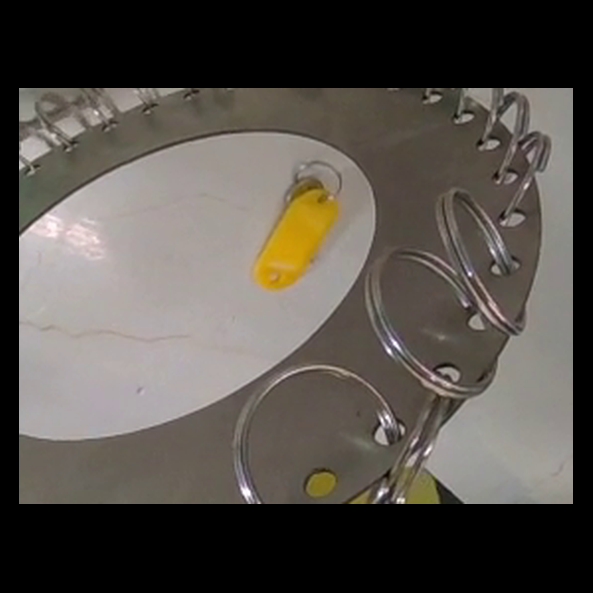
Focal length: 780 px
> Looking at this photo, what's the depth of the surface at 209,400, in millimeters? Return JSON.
{"estimate_mm": 348}
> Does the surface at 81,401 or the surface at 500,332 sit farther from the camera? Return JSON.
{"estimate": "surface at 81,401"}
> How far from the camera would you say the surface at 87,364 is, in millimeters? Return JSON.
{"estimate_mm": 306}
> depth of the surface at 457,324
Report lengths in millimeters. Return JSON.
{"estimate_mm": 130}
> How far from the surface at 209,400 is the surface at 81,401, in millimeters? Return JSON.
{"estimate_mm": 59}
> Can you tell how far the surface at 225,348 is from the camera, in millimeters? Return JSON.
{"estimate_mm": 333}
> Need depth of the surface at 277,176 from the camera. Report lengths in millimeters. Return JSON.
{"estimate_mm": 293}
